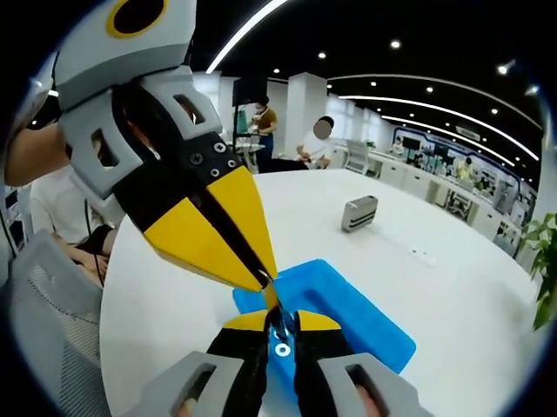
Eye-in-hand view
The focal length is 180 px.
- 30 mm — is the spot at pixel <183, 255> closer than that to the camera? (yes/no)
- No.
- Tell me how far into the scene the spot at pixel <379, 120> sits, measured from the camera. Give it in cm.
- 509.3 cm.
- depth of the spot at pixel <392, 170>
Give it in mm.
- 2271 mm.
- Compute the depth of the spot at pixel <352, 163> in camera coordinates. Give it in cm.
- 273.3 cm.
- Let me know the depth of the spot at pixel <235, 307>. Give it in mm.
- 216 mm.
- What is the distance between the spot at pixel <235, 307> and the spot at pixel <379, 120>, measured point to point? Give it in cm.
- 705.3 cm.
